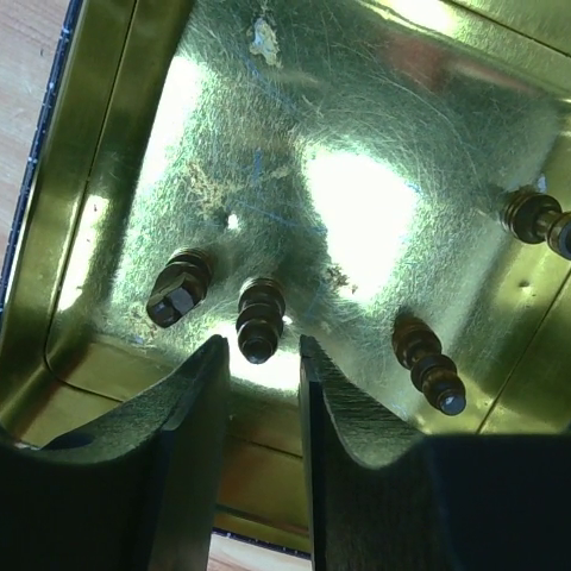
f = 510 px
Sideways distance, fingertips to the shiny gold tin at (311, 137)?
right: 1.5 centimeters
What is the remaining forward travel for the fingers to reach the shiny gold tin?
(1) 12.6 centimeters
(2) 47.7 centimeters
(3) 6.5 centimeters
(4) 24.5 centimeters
3
